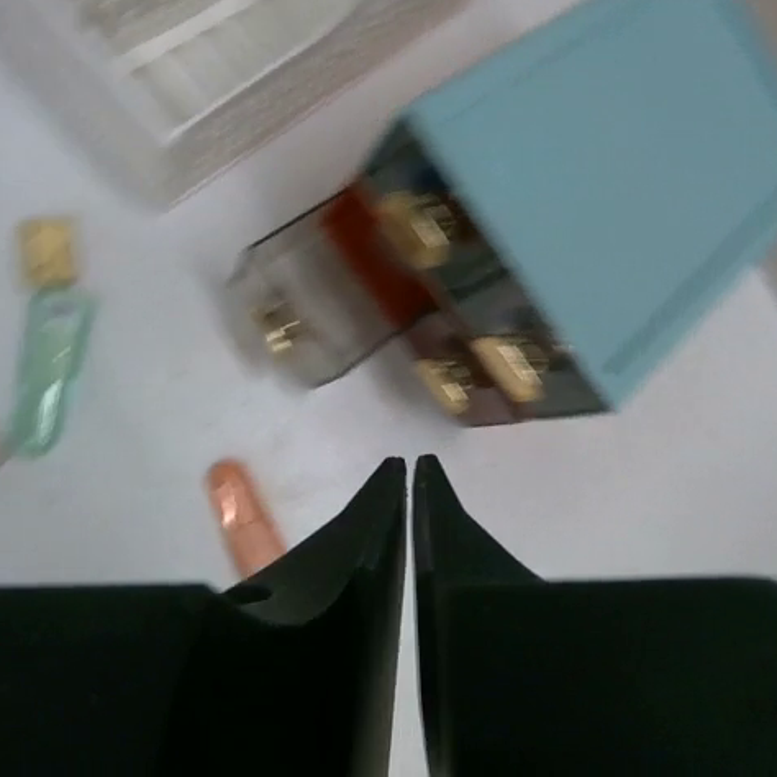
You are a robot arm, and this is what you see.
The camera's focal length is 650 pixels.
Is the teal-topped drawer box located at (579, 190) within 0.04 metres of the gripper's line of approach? no
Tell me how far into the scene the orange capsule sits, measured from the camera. 0.35 metres
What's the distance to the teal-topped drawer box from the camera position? 0.30 metres
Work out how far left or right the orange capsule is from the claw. 0.09 metres left
